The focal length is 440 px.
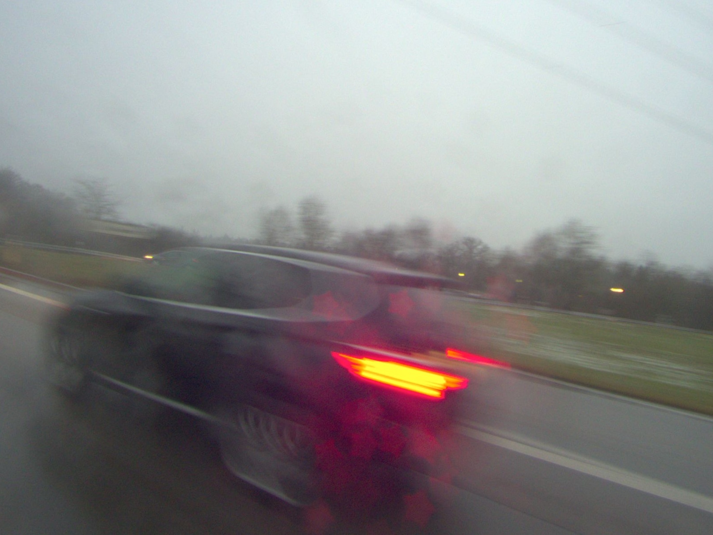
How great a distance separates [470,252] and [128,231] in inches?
1852

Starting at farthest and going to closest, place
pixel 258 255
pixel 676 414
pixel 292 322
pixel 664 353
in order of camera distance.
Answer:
pixel 258 255
pixel 664 353
pixel 676 414
pixel 292 322

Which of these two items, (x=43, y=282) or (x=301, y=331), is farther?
(x=43, y=282)

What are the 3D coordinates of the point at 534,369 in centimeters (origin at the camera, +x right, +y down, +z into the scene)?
(425, 235, 1021)

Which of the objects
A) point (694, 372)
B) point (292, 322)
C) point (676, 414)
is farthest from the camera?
point (694, 372)

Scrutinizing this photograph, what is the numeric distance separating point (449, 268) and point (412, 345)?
5627 centimetres

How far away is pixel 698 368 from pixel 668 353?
1782mm

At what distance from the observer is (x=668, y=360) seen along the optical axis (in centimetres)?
2387

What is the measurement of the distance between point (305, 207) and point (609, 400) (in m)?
48.9

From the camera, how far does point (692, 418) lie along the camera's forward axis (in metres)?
7.13

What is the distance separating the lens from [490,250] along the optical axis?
6240cm

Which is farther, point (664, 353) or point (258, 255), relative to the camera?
point (258, 255)

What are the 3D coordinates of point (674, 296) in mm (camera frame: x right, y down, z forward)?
(38991, 3361, 51537)

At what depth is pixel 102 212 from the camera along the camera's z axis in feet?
47.6

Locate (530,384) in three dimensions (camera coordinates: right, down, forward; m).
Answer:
(3.42, 2.20, 8.40)

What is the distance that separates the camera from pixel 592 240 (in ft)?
171

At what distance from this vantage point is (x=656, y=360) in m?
23.9

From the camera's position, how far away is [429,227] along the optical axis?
2162 inches

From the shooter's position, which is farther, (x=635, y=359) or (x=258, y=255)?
(x=258, y=255)

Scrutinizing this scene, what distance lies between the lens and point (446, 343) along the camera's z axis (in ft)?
7.50

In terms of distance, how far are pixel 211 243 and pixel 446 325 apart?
1497 cm

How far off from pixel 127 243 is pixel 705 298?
61.9 metres

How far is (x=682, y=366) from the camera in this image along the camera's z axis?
2313cm
